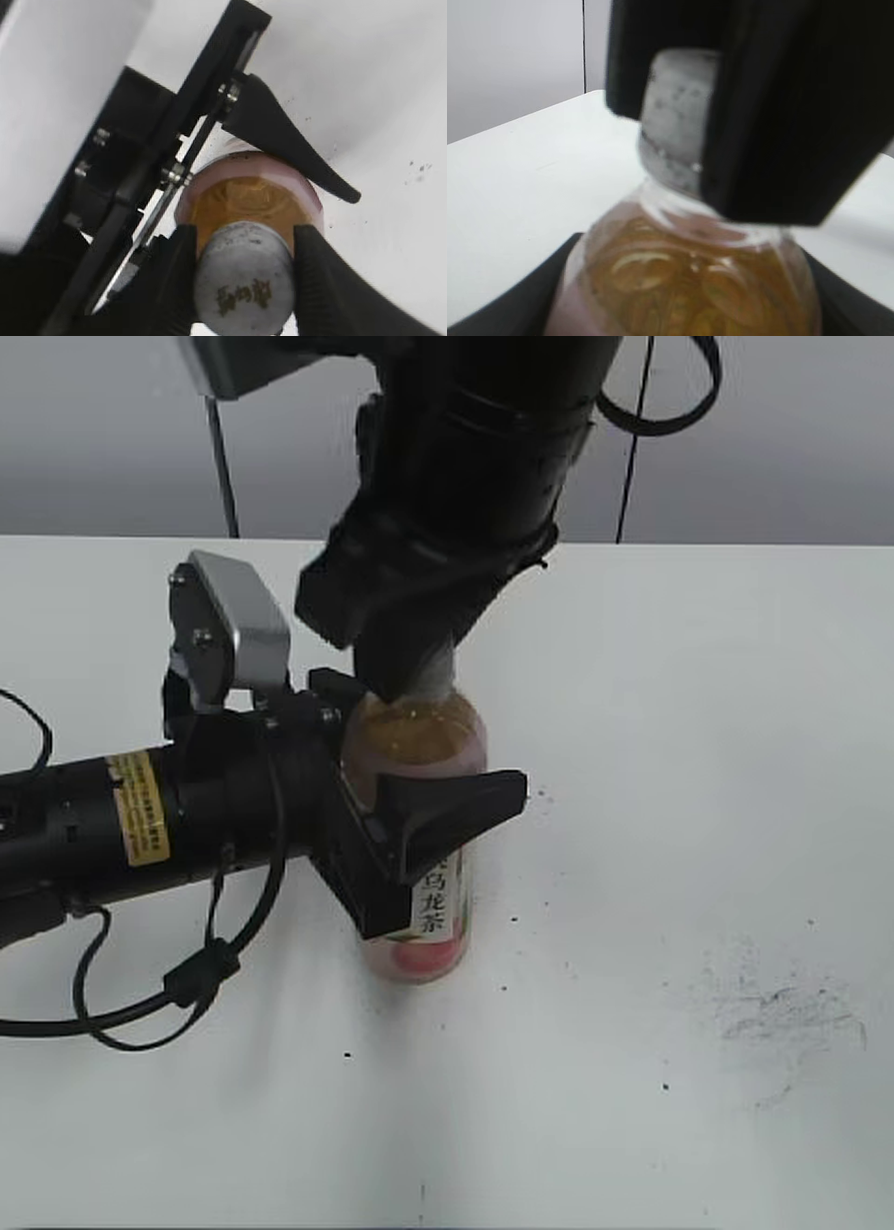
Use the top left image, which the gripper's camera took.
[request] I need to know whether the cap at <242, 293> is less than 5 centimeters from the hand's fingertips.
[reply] Yes
